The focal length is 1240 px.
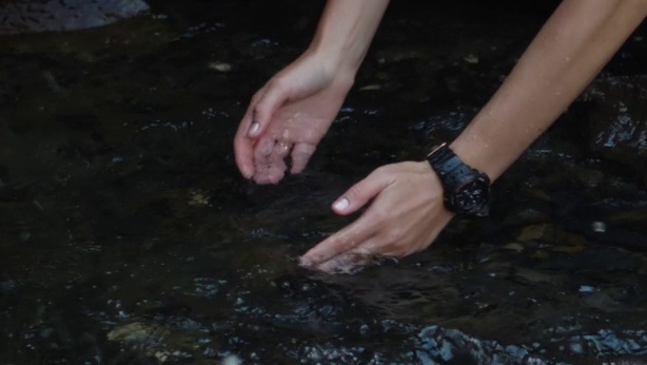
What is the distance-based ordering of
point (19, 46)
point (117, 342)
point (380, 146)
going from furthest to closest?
point (19, 46), point (380, 146), point (117, 342)

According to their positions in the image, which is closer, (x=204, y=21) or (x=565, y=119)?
(x=565, y=119)

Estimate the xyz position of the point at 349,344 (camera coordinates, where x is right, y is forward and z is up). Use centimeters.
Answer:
(4, 206, -27)

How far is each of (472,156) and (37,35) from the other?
2.13m

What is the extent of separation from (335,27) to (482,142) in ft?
1.55

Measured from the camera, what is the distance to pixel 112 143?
9.94 ft

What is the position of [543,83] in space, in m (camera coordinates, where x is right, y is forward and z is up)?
(0.38, 2.10, 0.17)

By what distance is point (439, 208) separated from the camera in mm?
2167

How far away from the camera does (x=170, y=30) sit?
3875mm

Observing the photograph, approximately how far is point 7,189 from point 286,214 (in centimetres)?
66

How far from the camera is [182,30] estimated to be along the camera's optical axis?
3.87 m

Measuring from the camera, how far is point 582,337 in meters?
2.06

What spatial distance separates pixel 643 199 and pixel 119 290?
3.71ft

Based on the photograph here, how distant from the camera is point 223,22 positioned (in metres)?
3.90

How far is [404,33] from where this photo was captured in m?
3.71

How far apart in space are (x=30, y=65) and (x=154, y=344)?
1749 mm

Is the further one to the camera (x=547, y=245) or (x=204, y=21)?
(x=204, y=21)

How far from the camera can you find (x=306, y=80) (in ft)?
7.93

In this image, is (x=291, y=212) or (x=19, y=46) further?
(x=19, y=46)

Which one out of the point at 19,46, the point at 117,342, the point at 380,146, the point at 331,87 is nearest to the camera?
the point at 117,342

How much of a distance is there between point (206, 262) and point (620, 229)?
0.84m

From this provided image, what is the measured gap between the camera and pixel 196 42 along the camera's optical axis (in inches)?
147

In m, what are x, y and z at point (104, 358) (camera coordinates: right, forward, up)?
(-0.36, 2.07, -0.29)
